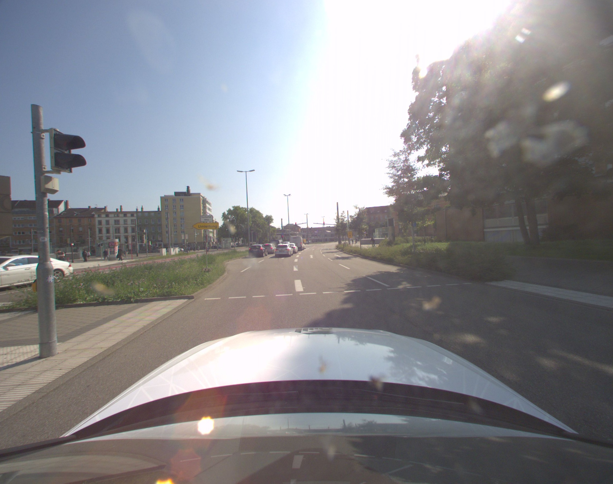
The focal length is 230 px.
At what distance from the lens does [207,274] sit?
9687 mm

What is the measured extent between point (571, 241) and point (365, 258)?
14534mm

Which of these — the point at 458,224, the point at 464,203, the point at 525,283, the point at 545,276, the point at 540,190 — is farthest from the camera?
the point at 458,224

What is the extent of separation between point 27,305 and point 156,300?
10.7 ft

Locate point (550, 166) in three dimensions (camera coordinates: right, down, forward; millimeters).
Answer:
(11216, -3432, 10726)

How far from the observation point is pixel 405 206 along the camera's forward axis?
13012 mm

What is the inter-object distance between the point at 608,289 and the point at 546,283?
1218 mm

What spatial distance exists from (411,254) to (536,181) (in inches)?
259

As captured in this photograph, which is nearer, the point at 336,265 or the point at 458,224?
the point at 336,265

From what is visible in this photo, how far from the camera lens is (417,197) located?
1344 centimetres

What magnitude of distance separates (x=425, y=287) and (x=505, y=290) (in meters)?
2.11

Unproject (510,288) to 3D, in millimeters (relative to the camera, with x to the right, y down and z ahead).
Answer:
(5801, 1368, 6675)

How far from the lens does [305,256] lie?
85.0 ft

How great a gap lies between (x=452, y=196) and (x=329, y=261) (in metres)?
10.6

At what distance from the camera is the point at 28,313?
5.52 m

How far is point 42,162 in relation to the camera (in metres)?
3.26

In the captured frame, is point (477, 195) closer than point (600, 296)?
No

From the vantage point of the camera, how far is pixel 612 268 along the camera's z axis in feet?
26.0

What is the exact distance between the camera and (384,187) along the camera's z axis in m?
13.8

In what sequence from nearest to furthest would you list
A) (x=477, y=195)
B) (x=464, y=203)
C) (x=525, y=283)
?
(x=525, y=283), (x=477, y=195), (x=464, y=203)

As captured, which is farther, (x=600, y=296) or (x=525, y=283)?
(x=525, y=283)

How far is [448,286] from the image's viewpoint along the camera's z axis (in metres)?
7.39

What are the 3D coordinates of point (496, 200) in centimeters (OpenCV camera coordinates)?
(1469, -317, 1815)
